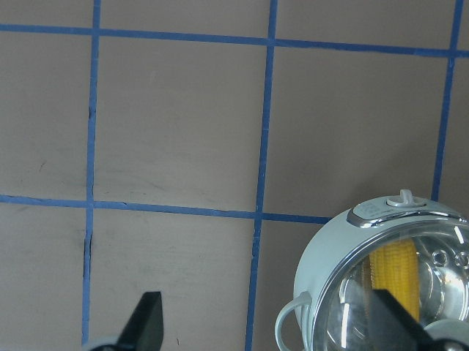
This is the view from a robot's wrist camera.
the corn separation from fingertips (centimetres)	27.9
